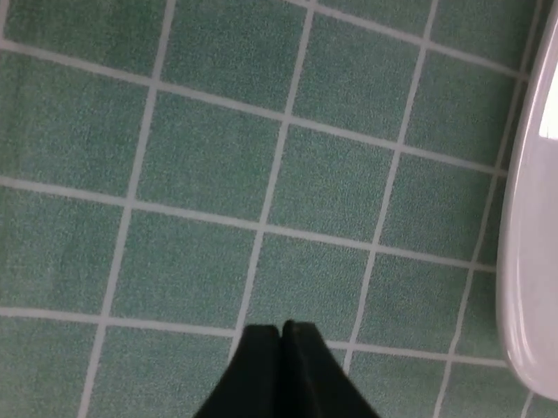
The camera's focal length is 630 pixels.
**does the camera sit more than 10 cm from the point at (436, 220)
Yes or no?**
yes

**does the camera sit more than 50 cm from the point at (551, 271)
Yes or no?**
no

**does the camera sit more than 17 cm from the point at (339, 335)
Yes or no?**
yes

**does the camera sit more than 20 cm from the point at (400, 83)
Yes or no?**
yes

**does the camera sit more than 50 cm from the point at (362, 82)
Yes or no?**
no

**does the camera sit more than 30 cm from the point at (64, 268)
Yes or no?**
no

